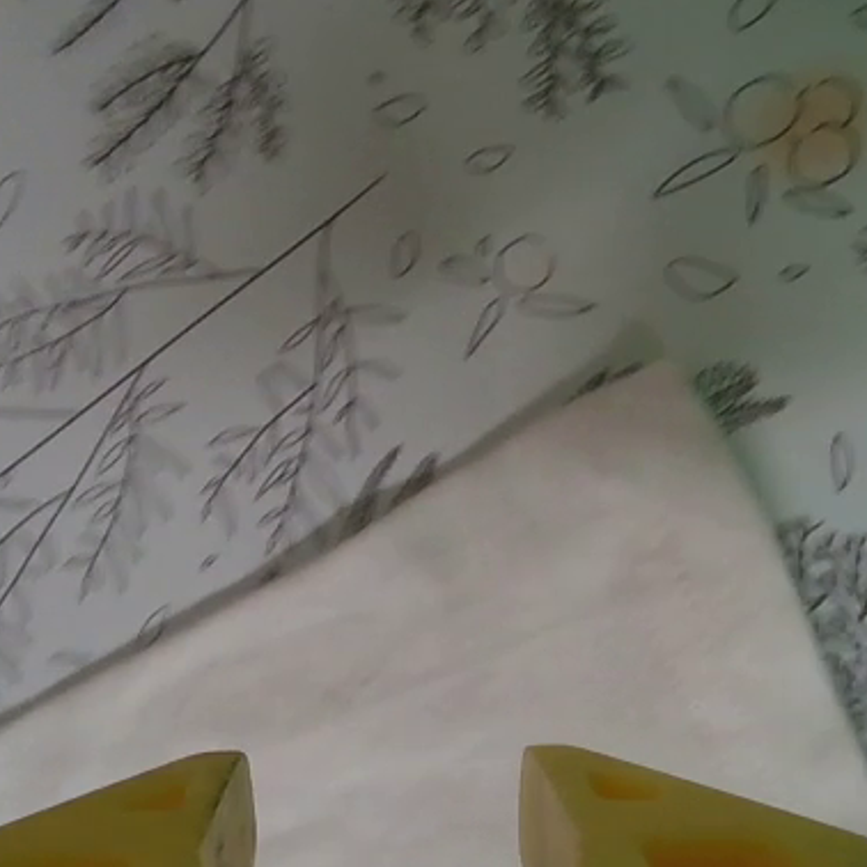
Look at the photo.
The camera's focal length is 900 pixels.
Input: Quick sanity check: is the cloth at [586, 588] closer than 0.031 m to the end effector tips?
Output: nope
